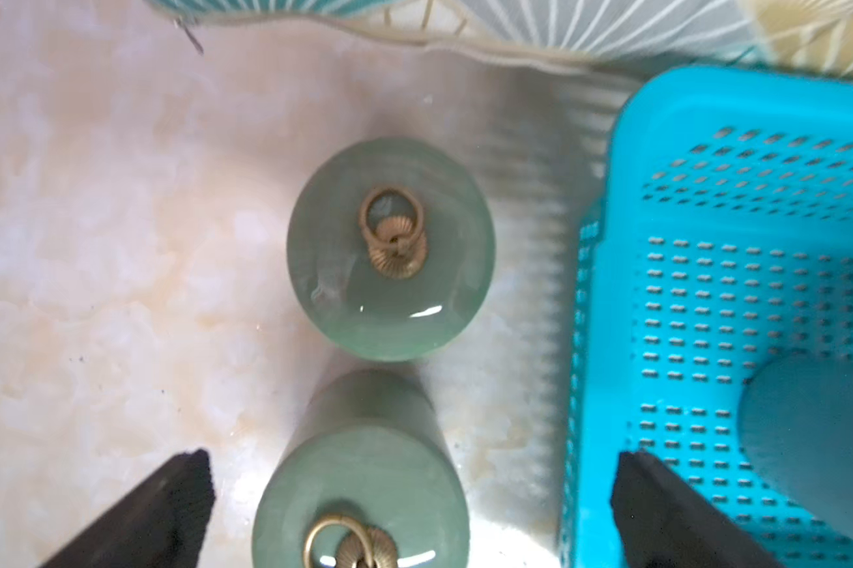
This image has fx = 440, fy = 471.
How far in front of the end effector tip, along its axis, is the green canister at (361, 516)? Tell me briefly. That'd be 3.1 cm.
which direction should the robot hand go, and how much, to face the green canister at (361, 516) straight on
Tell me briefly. About 1.7 cm to the left and 6.4 cm down.
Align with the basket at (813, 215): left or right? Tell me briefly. The answer is right.
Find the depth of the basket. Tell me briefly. 24.8 cm, roughly.
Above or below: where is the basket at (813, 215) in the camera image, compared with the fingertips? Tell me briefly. The basket at (813, 215) appears above the fingertips in the camera image.
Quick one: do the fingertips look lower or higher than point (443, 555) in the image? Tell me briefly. The fingertips are higher in the image.
